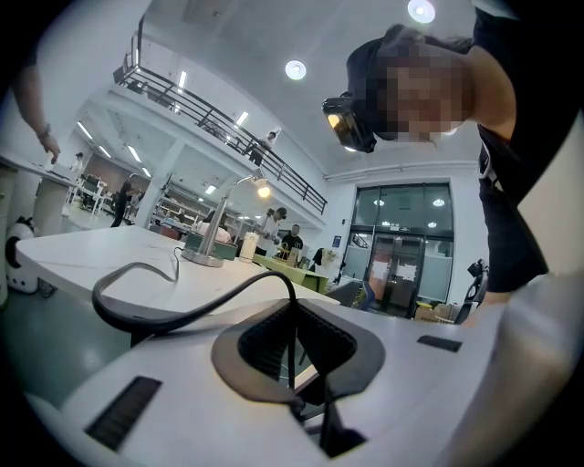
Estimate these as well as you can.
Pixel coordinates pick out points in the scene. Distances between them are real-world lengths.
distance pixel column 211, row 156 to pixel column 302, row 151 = 3389 mm
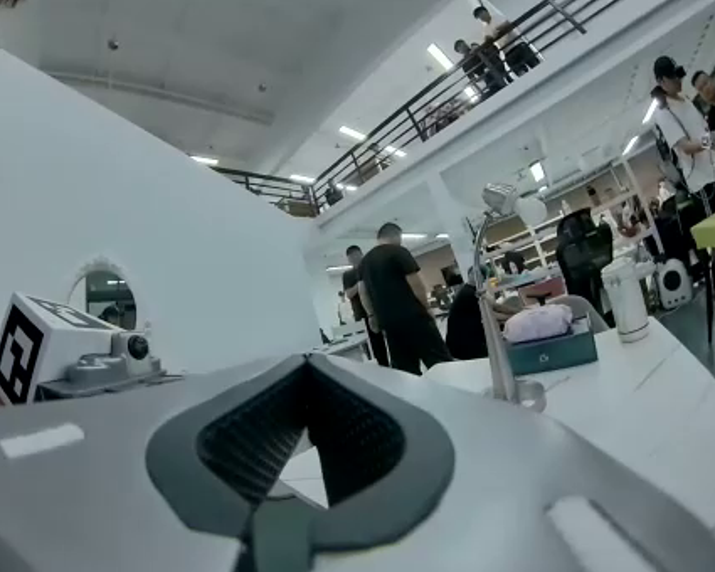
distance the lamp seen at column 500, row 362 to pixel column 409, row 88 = 6534 mm
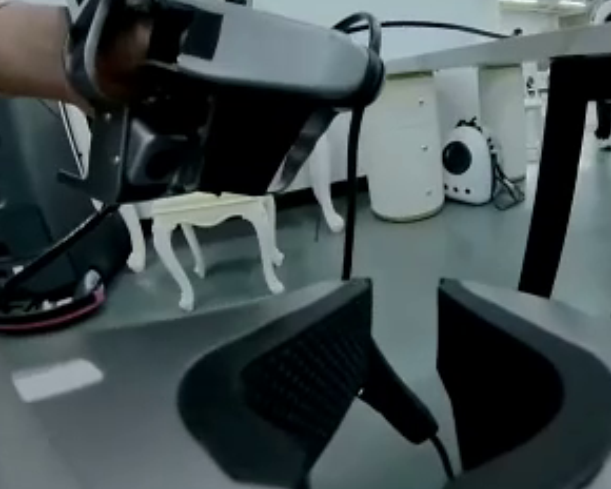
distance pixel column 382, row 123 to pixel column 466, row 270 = 722 mm
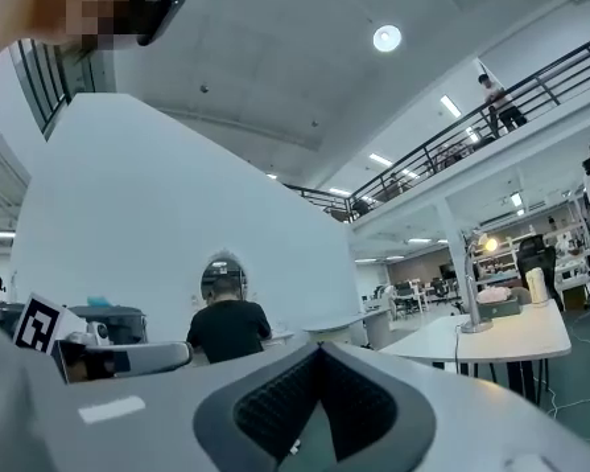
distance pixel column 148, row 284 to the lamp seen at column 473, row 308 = 2262 mm
